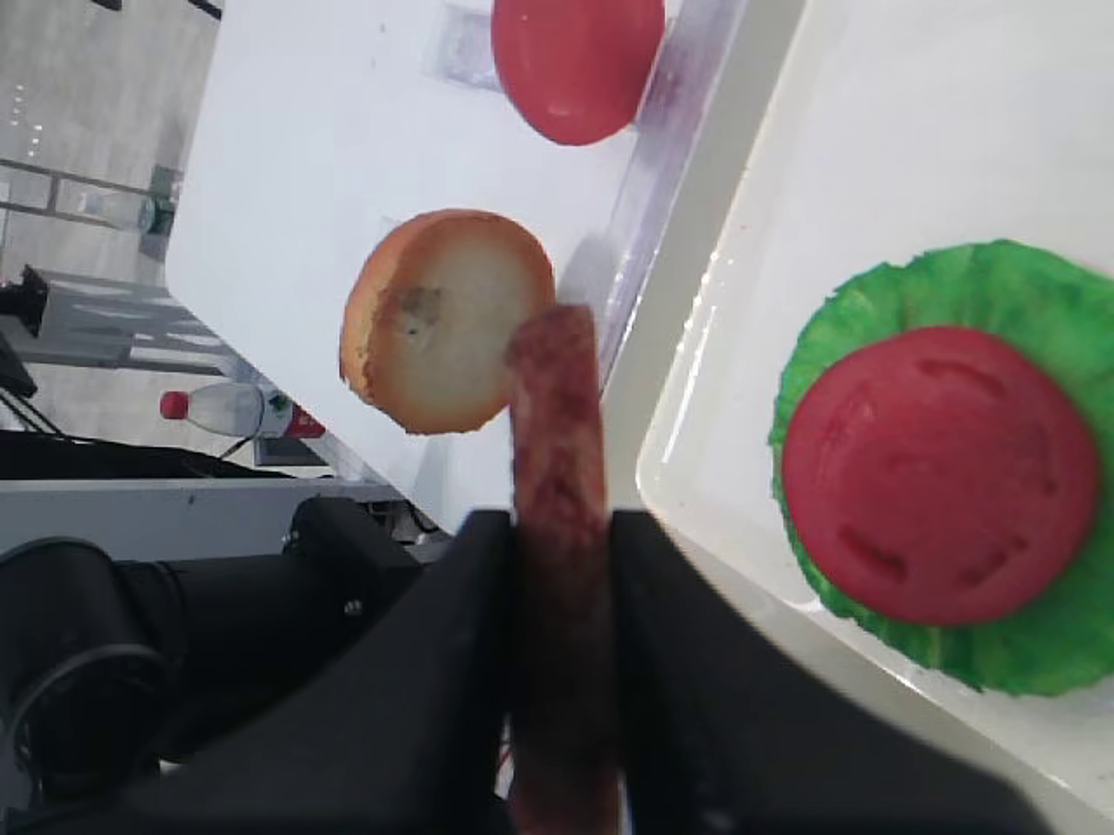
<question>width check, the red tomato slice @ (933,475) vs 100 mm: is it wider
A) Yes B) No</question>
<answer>B</answer>
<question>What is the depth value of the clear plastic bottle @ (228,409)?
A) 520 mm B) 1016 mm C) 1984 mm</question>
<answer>B</answer>
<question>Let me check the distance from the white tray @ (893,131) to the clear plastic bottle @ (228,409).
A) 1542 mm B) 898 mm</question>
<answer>B</answer>
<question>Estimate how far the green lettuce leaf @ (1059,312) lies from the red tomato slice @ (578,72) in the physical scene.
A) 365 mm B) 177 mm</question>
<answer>B</answer>
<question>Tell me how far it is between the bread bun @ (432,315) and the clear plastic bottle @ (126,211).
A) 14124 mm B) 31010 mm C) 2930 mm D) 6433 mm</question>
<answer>C</answer>
